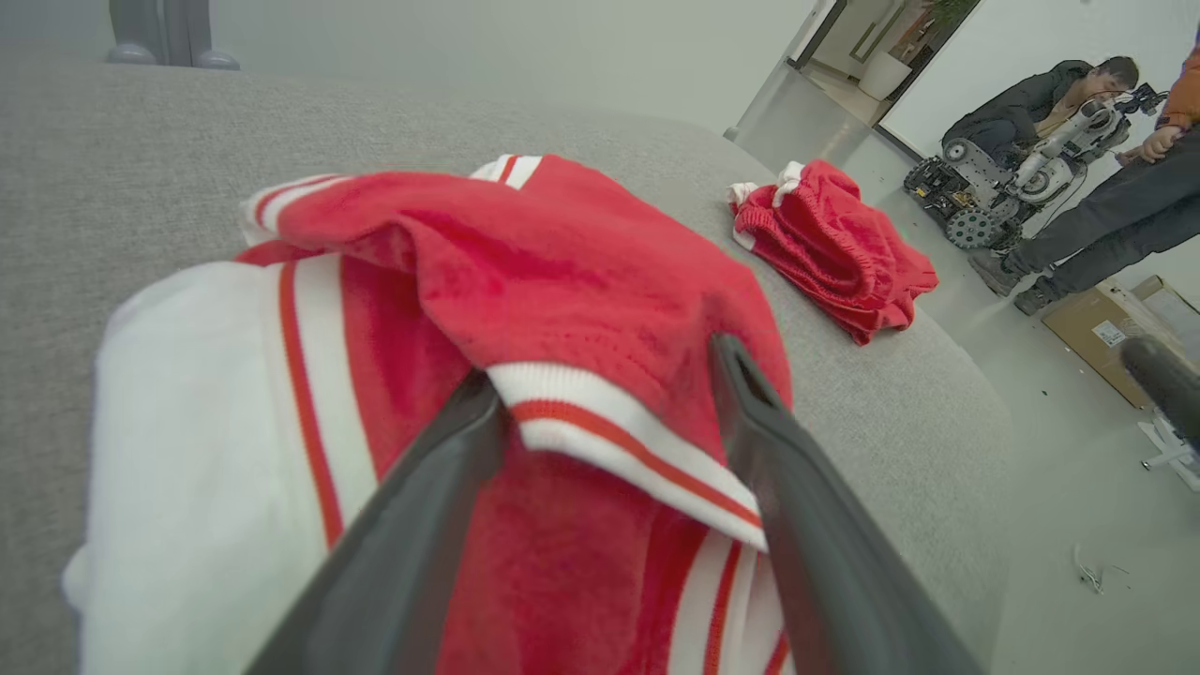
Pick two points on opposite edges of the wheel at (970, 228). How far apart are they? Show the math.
True span ≈ 22.1 cm
Edge pixels: (954, 215), (990, 244)
Span in pixels = sqrt((990 - 954)^2 + (244 - 215)^2) = 46 px
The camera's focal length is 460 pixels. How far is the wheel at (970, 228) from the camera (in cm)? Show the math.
Depth = focal length * true span / span in pixels = 460 * 22.1 / 46 = 221.0 cm
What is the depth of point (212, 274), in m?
0.101
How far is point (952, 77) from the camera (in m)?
2.415
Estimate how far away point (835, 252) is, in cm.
31.3
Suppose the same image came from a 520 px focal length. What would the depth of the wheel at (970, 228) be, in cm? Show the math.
Depth = focal length * true span / span in pixels = 520 * 22.1 / 46 = 249.8 cm
